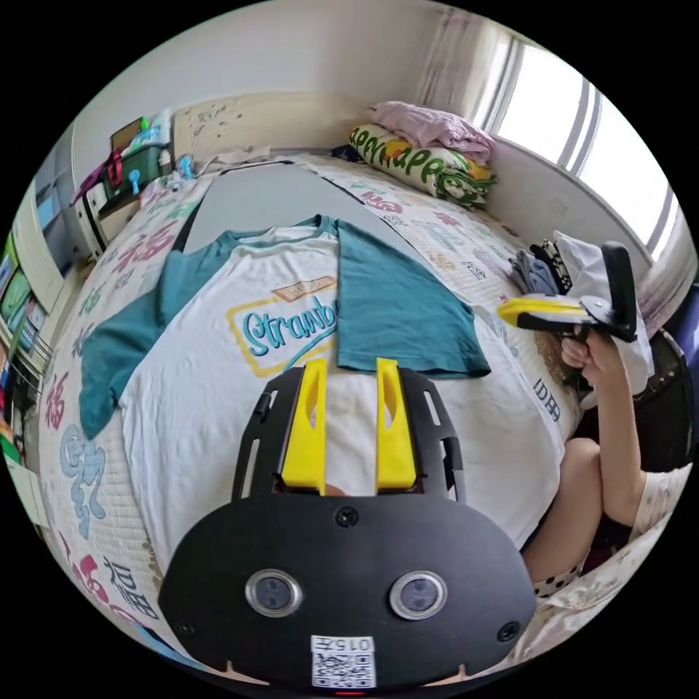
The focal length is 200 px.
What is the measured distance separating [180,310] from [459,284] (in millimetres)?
714

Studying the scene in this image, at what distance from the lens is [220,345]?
11.96 inches

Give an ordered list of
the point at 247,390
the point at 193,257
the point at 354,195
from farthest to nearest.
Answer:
1. the point at 354,195
2. the point at 193,257
3. the point at 247,390

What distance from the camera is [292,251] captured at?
0.453 meters

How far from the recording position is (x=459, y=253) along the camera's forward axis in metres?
0.671

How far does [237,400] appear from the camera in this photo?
10.50 inches

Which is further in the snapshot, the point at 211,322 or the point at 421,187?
the point at 421,187

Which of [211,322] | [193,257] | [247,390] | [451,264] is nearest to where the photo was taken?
[247,390]

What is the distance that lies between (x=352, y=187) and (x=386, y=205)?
0.299 meters

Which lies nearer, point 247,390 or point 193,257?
point 247,390

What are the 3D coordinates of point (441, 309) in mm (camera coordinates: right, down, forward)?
(200, -106, 423)

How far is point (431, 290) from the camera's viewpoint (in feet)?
1.467

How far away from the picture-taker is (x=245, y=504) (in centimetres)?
4.7

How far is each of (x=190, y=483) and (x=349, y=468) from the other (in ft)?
0.735

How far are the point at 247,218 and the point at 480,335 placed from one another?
2.535 ft

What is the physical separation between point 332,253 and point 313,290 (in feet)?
0.495

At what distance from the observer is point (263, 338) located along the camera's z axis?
32.5 centimetres

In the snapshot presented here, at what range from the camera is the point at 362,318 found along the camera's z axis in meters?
0.374

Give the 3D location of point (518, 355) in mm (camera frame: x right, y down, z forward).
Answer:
(455, -3, 450)

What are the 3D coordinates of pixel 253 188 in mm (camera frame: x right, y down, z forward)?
(-482, -831, 733)

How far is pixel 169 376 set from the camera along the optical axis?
0.850ft

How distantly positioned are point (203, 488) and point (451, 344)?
47.8cm
